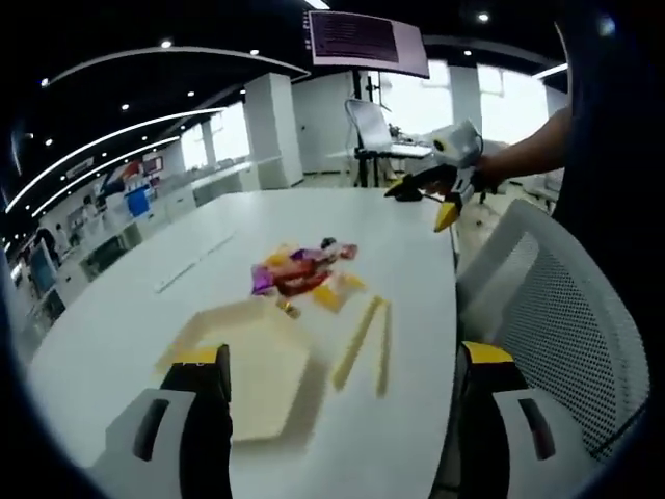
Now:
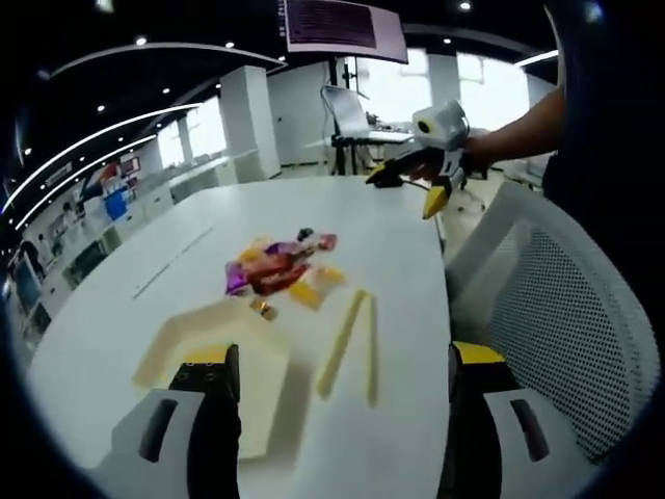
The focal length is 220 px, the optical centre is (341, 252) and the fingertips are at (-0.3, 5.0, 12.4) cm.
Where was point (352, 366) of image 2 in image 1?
[366, 363]
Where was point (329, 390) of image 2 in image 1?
[344, 383]
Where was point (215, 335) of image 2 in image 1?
[240, 330]
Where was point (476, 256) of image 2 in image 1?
[484, 270]
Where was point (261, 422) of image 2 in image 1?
[279, 408]
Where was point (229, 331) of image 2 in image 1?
[254, 327]
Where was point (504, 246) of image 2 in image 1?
[511, 262]
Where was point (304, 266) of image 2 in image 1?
[327, 272]
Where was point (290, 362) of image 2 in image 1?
[310, 357]
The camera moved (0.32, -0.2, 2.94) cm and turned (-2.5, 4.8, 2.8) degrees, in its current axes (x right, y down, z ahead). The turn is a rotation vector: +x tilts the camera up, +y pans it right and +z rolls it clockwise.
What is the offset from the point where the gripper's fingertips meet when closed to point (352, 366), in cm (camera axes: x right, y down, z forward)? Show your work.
Match in image 1: (366, 363)
Lens distortion: small
Without the rotation = (366, 363) rotated by (2.5, -4.8, -2.8) degrees = (352, 350)
Parallax in y = 350 - 366 = -16 px
Pixels from centre = 350 - 252 = 98 px
Depth = (focal length × move down - pixels from centre × move ahead) / parallax = (220 × (-0.2) - 98 × 2.94) / (-16) = (-44 - 288.12) / (-16) = -332.12 / (-16) = 20.8 cm
Right of the camera ≈ 1.1 cm
Down from the camera ≈ 11.8 cm
Offset = (right, down, depth) - fingertips = (1.1, 11.8, 20.8) - (-0.3, 5.0, 12.4) = (1.4, 6.8, 8.4) cm
If I closed now, would that point be between the fingertips? no
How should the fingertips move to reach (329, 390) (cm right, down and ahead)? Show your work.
Match in image 1: (344, 383)
Lens distortion: too large to triangulate
Depth by eye ≈ 18.2 cm
Right of the camera ≈ -1.1 cm
Down from the camera ≈ 13.2 cm
Offset = (right, down, depth) - fingertips = (-1.1, 13.2, 18.2) - (-0.3, 5.0, 12.4) = (-0.8, 8.2, 5.8) cm
If I closed now, would that point be between the fingertips? no
